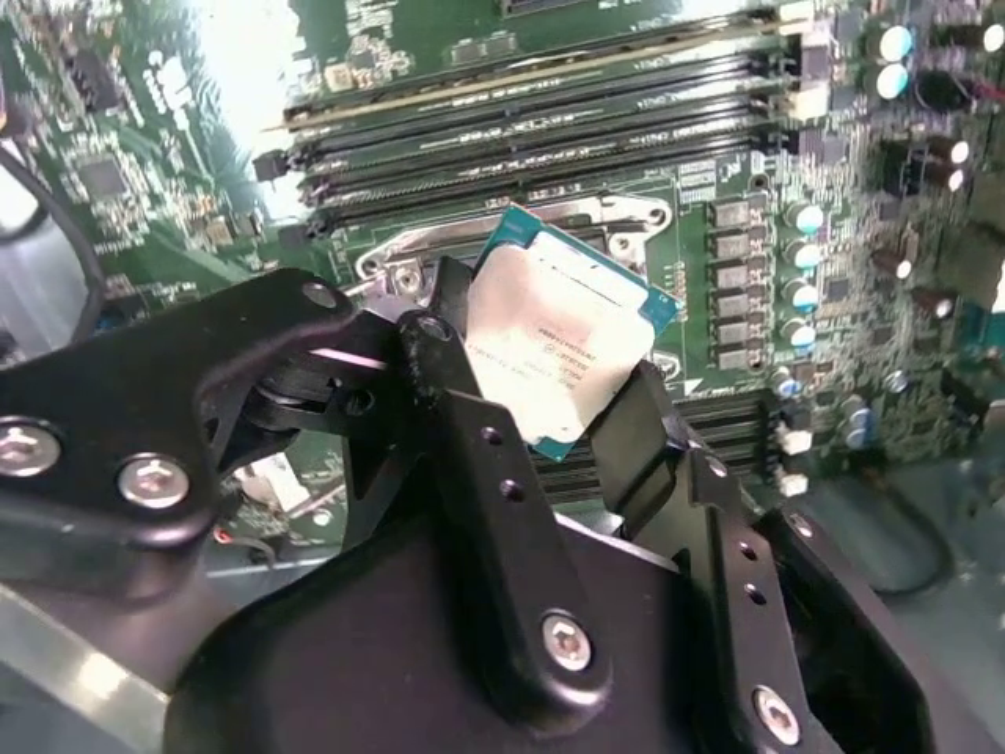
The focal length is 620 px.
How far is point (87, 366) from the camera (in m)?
0.07
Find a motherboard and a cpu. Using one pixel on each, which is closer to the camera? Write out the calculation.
Motherboard: at (142, 187), depth ≈ 19.5 cm
Cpu: at (567, 346), depth ≈ 14.6 cm
Comparison: 14.6 < 19.5
Closer to the camera: cpu
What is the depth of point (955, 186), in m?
0.18
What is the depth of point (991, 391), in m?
0.21
